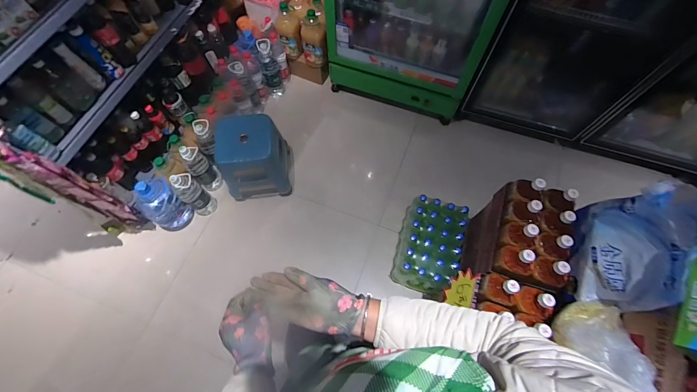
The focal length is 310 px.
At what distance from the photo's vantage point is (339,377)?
324 mm

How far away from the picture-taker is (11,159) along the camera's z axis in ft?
2.98

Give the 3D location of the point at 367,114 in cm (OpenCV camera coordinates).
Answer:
(11.0, -46.1, 176.2)

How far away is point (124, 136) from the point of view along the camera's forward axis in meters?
1.28

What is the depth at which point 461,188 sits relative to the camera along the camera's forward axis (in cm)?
174.3

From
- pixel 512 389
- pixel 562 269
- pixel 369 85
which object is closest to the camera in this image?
pixel 512 389

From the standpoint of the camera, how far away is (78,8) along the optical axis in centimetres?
101.7

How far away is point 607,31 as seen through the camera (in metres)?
1.23

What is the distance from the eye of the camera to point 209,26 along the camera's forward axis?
1.49 metres

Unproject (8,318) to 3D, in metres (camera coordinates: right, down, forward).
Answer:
(-1.495, 0.537, 1.369)

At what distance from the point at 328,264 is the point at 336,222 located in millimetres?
211

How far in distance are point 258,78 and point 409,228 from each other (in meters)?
1.10

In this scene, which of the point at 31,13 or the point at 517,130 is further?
the point at 517,130

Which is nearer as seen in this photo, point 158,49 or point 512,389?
point 512,389

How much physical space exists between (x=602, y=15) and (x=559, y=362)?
1447 millimetres

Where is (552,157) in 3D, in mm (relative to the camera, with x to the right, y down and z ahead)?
(1030, -195, 1573)

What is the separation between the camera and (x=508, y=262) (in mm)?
880

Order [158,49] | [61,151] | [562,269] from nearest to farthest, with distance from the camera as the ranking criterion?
[562,269] < [61,151] < [158,49]

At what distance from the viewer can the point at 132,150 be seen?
52.84 inches

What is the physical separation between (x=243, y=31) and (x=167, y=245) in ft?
3.90

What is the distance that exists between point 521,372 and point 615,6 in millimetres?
1521

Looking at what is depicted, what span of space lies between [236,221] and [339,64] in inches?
38.14

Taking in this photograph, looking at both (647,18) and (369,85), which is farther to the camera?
(369,85)
